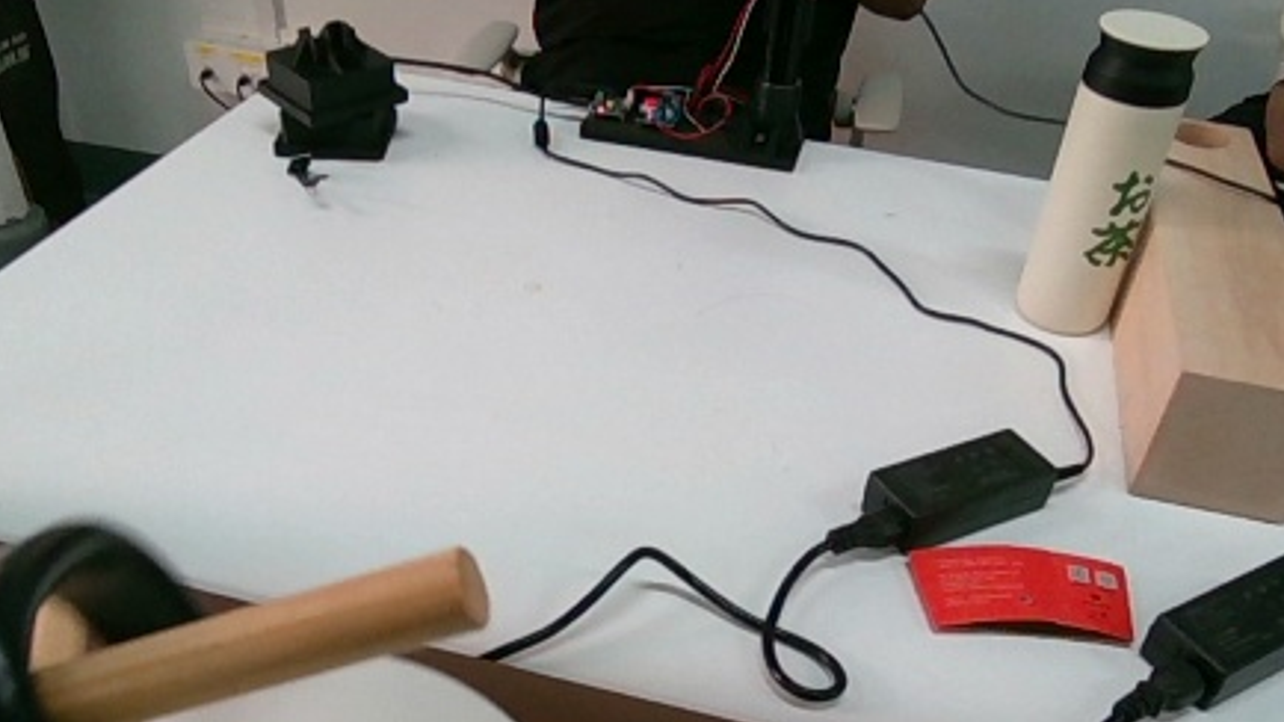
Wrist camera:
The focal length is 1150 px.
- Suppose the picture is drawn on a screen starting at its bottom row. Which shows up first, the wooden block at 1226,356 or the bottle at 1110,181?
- the wooden block
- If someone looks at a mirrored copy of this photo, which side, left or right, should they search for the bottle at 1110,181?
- left
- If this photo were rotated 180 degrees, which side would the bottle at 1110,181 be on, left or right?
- left
